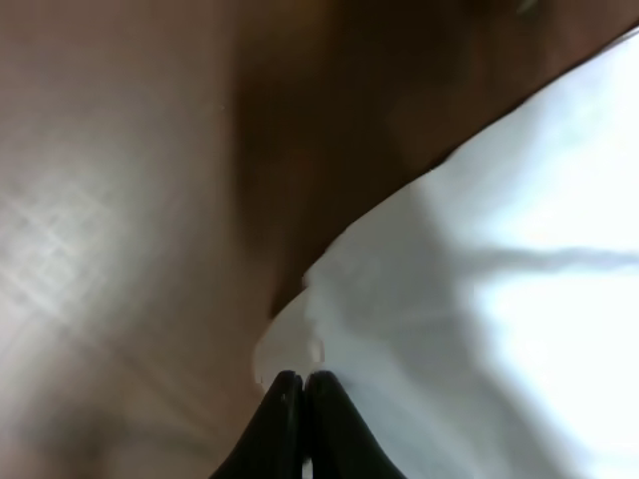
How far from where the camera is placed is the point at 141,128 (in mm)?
143

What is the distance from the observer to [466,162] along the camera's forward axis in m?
0.16

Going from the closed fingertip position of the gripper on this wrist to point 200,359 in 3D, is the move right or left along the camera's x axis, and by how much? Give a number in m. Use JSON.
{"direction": "left", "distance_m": 0.045}

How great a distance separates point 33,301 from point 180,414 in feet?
0.24

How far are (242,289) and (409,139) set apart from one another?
0.288 feet

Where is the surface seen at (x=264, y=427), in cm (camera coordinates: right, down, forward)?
(-0.9, 2.9, 6.7)

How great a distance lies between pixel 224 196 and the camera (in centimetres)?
15.7

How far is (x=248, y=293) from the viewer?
172 millimetres

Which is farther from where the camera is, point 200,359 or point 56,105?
point 200,359

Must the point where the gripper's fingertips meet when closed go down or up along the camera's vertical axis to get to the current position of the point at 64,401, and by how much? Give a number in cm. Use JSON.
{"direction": "down", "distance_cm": 3.0}

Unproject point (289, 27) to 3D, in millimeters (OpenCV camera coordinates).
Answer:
(-10, -72, 146)

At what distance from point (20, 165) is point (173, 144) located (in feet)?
0.16

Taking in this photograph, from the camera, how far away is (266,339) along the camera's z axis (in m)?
0.18

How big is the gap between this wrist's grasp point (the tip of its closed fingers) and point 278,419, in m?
0.03

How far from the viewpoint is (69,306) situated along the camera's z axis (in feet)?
0.51

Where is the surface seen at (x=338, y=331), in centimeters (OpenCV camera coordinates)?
(0.8, 3.8, 17.8)

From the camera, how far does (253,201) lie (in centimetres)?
16.1

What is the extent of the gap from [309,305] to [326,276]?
0.01 meters

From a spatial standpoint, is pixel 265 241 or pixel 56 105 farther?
pixel 265 241

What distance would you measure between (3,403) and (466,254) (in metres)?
0.19

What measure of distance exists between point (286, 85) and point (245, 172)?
0.111 feet

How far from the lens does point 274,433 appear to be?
65 millimetres

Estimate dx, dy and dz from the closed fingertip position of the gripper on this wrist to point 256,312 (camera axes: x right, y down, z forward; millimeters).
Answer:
(-22, -5, 80)

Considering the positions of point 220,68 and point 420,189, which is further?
point 420,189

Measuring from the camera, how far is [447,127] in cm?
17.2
